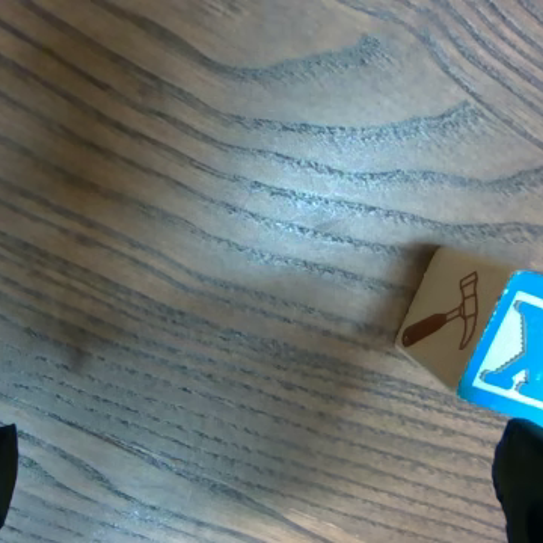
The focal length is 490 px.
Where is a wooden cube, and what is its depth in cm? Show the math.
Pixel: (509, 332)
Edges: (477, 404), (531, 271)
Apparent size = sqrt((531 - 477)**2 + (404 - 271)**2) = 144 px
True size ~ 3.1 cm
Distance from the camera = focal length * true size / apparent size = 490 * 3.1 / 144 = 10.5 cm
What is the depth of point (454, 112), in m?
0.125
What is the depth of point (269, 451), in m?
0.138
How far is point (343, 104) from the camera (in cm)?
12.1
